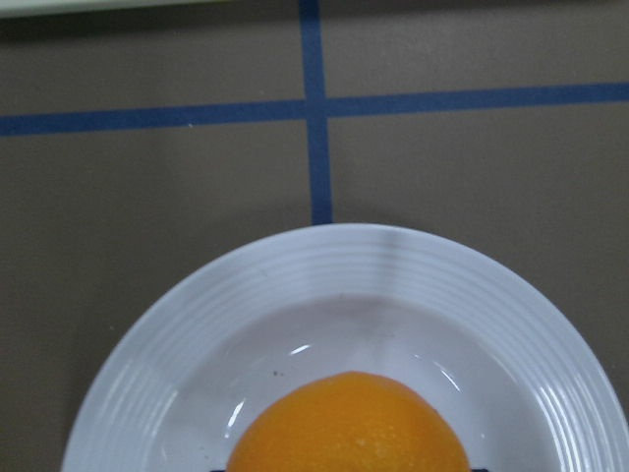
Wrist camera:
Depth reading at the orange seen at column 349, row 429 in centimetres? 15.2 cm
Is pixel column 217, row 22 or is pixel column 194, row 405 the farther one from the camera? Pixel column 217, row 22
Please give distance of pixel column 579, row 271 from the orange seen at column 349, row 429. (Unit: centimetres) 13.8 cm
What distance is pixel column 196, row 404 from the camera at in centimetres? 18.6 cm
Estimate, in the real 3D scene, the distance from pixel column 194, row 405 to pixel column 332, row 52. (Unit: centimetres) 17.2 cm
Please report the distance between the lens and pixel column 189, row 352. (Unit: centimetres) 18.0 cm
